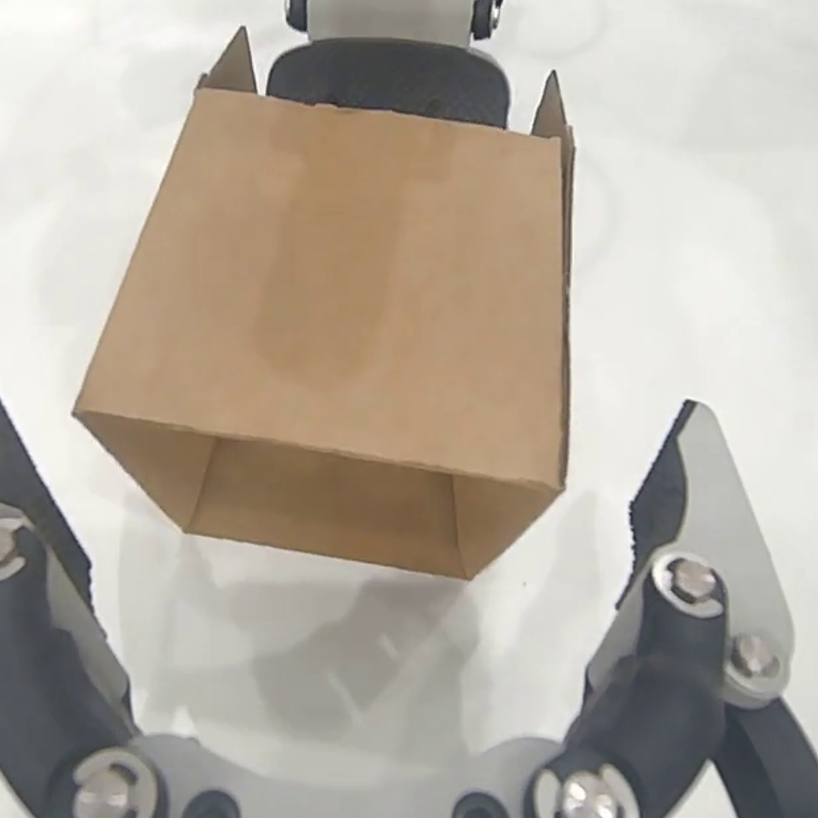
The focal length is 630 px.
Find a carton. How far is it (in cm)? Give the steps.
Location: (339, 309)
Edge pixels: (125, 274), (567, 336)
Span in pixels = sqrt((567 - 125)**2 + (336 - 274)**2) = 446 px
Actual span ~ 8.2 cm
Depth = focal length * actual span / span in pixels = 630 * 8.2 / 446 = 11.6 cm
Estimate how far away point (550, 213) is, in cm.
12.6
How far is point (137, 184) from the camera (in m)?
0.232
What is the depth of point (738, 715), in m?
0.077
